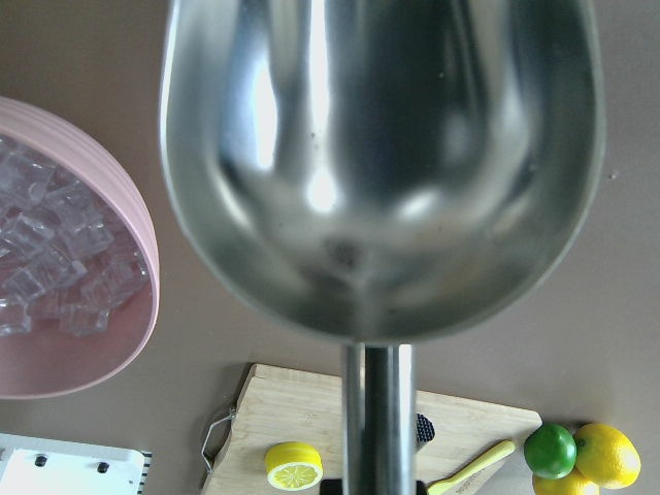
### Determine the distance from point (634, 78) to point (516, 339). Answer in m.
0.25

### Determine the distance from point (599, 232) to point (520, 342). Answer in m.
0.13

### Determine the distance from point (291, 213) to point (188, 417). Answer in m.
0.45

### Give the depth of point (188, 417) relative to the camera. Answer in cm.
49

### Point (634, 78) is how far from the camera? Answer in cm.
32

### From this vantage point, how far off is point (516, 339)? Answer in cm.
47

